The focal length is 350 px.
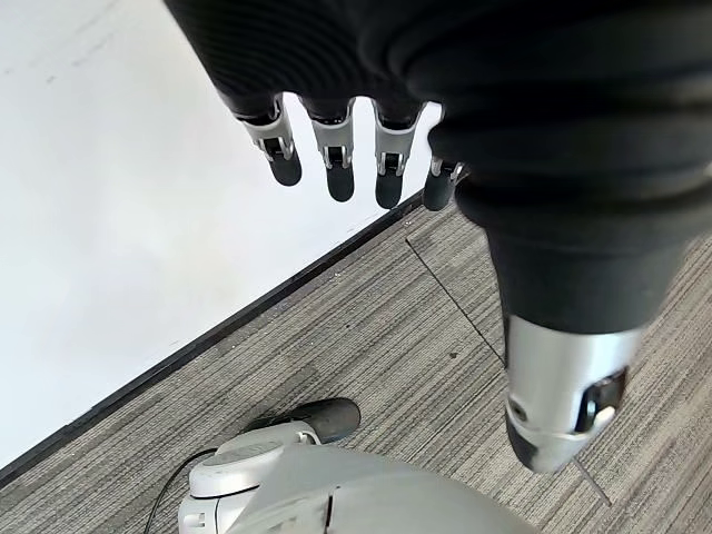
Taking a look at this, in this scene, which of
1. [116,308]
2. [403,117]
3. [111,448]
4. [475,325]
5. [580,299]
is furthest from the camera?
[475,325]

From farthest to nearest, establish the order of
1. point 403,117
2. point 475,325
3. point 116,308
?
point 475,325, point 116,308, point 403,117

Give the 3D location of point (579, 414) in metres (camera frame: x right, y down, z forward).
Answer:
(0.046, 0.027, 0.075)

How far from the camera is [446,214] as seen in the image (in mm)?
720

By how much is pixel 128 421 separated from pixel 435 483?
0.56m

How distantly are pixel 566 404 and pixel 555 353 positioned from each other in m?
0.01

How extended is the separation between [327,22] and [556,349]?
7.3cm

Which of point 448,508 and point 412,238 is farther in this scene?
point 412,238

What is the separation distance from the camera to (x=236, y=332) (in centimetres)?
59.1

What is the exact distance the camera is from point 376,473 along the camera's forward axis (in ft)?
0.55

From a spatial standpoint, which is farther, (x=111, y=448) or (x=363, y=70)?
(x=111, y=448)

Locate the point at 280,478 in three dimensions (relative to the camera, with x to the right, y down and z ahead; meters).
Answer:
(-0.045, 0.106, 0.193)

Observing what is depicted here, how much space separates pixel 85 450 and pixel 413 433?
50.3 cm

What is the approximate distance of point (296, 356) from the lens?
59.3cm

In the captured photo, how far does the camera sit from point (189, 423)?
21.51 inches

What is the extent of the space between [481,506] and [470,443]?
1.706 feet

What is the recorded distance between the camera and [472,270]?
69.8cm

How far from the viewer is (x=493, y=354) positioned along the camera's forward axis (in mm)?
661

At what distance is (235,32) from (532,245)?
67mm

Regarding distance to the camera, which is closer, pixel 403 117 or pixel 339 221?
pixel 403 117

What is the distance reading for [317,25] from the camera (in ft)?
0.20

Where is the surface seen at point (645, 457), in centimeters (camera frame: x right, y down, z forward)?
(53.2, 32.3, 65.8)

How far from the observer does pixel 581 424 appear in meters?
0.08
